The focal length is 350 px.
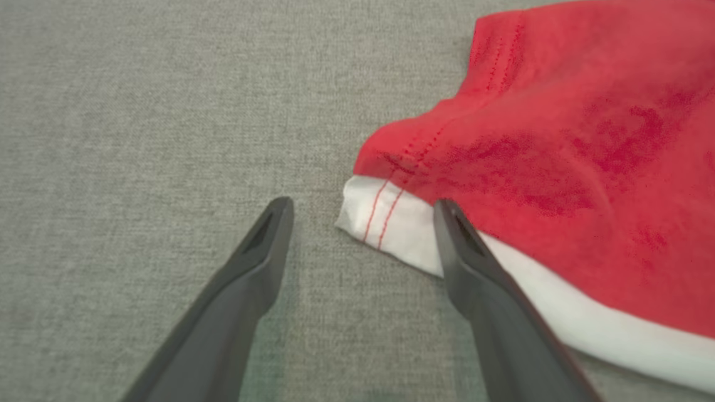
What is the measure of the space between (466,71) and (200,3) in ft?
0.443

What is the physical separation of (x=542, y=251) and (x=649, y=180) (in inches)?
2.15

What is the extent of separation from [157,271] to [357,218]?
65 mm

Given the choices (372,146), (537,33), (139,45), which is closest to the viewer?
(372,146)

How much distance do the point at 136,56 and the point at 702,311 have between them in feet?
0.757

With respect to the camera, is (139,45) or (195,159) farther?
(139,45)

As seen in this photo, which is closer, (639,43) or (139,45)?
(639,43)

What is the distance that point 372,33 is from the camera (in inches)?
6.18

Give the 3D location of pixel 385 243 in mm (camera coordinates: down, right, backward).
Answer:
(13, 9, -108)

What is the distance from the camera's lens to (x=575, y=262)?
0.105 meters

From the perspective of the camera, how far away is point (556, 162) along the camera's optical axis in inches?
4.08

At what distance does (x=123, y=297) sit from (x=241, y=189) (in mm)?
48

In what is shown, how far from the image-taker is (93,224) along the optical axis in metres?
0.113

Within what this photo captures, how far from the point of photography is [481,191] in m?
0.109

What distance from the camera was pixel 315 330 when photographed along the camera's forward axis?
0.101 metres

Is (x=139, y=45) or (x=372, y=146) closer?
(x=372, y=146)

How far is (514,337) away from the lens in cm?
6.9

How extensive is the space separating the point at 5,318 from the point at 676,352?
0.643 ft

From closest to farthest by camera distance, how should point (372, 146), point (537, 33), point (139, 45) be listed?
point (372, 146)
point (537, 33)
point (139, 45)

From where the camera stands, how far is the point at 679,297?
0.105m

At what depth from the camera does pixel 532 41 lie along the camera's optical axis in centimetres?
13.0

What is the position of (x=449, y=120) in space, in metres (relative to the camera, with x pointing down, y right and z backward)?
(-0.026, 0.029, -0.110)

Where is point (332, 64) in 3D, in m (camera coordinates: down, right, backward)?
(-0.059, -0.011, -0.147)
